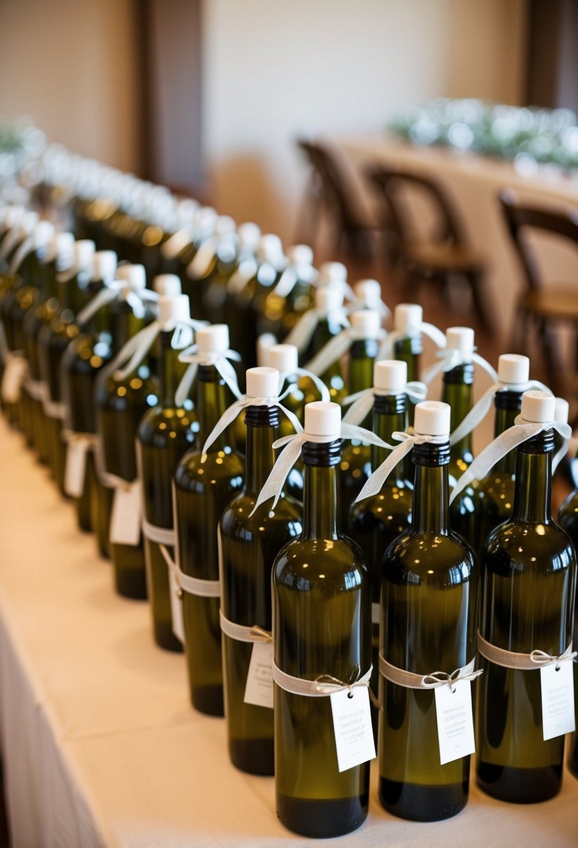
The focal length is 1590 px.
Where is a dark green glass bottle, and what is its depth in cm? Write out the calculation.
Location: (317, 647)
Edge pixels: (317, 833), (321, 403)
Size in the image = sqrt((321 - 317)^2 + (833 - 403)^2) = 430 px
True size: about 32.4 cm
Depth = focal length * true size / size in the image = 1590 * 32.4 / 430 = 119.8 cm
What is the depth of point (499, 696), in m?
1.26
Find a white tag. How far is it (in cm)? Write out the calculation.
Location: (454, 721)
Edge pixels: (454, 759), (456, 681)
Size in the image = sqrt((456 - 454)^2 + (759 - 681)^2) = 78 px
True size: about 6.0 cm
Depth = focal length * true size / size in the image = 1590 * 6.0 / 78 = 122.3 cm
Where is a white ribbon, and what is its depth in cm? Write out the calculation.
Location: (295, 452)
Edge pixels: (250, 513), (362, 427)
Size in the image = sqrt((362 - 250)^2 + (513 - 427)^2) = 141 px
True size: about 10.7 cm
Depth = focal length * true size / size in the image = 1590 * 10.7 / 141 = 120.7 cm
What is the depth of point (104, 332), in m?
1.80
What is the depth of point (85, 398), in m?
1.78
